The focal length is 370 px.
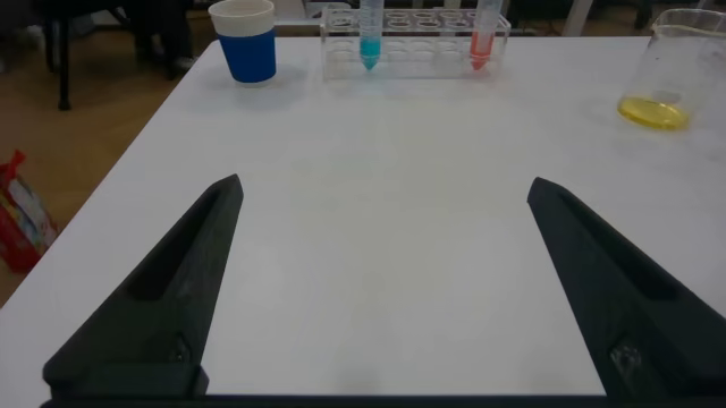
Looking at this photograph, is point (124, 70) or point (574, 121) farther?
point (124, 70)

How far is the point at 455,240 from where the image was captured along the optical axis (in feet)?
0.962

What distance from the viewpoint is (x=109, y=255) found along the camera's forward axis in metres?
0.283

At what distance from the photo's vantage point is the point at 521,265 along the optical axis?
0.903 ft

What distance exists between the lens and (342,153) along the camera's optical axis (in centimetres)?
37.9

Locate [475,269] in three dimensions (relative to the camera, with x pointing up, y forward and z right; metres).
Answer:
(-0.049, 0.273, 0.089)

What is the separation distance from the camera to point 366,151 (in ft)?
1.248

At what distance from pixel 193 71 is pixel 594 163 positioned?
0.517 metres

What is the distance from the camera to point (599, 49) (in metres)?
0.580

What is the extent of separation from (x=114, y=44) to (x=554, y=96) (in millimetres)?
3006

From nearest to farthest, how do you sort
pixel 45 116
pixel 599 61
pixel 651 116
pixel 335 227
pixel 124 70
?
pixel 335 227, pixel 651 116, pixel 599 61, pixel 45 116, pixel 124 70

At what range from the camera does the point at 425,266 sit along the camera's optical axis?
274 mm

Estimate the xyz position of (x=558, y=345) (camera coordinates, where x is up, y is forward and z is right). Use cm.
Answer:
(-9.0, 23.1, 12.8)

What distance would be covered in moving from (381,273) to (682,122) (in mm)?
390

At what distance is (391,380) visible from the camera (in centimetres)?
21.6

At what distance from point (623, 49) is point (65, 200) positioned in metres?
1.738

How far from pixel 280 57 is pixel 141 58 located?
231.7 centimetres

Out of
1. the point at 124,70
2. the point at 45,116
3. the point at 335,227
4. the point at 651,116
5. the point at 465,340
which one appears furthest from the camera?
the point at 124,70

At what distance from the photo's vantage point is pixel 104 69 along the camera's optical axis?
2.231 m

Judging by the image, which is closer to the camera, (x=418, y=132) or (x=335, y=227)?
(x=335, y=227)

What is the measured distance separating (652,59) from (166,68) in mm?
2429

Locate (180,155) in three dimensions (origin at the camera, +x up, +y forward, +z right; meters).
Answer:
(0.049, 0.375, -0.181)

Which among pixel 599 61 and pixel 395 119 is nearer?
pixel 395 119
